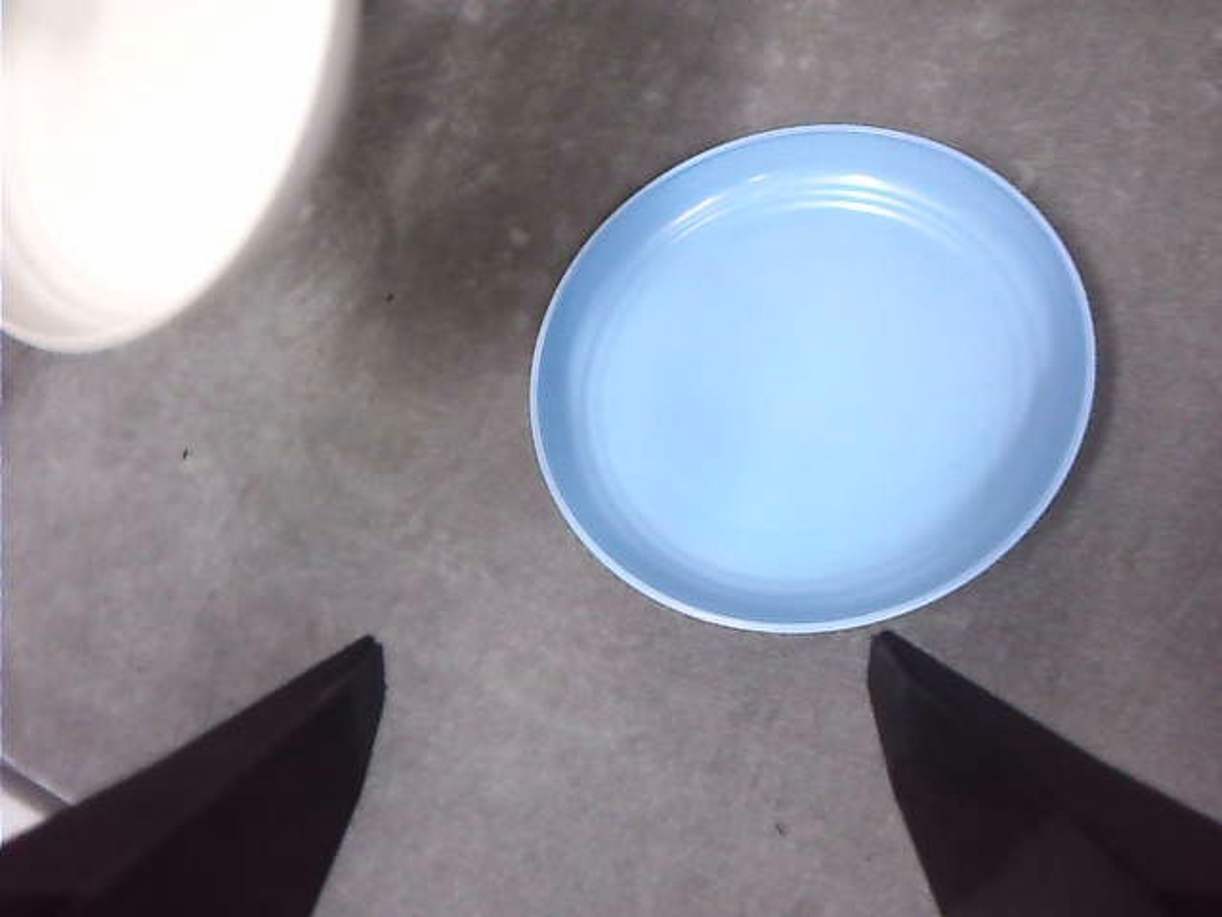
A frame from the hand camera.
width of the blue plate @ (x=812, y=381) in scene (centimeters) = 19.5
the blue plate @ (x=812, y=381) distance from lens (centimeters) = 32.6
